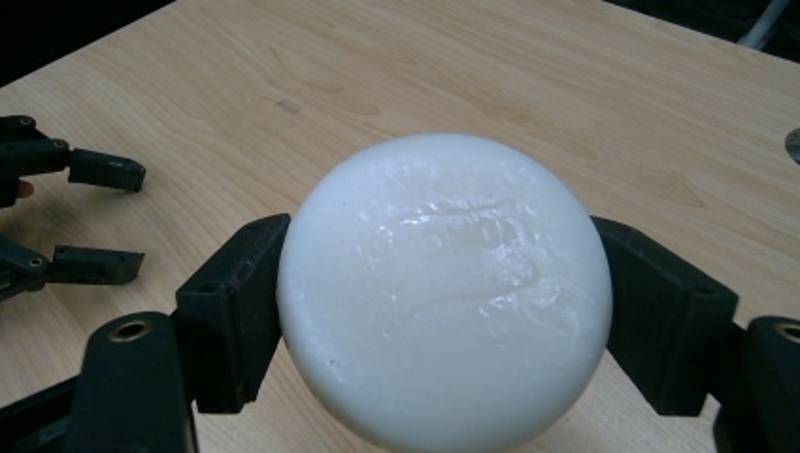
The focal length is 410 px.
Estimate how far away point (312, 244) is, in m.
0.078
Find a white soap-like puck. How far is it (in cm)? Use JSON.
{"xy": [446, 282], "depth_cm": 7.3}
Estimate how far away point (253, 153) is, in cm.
29.5
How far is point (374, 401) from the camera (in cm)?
6.9
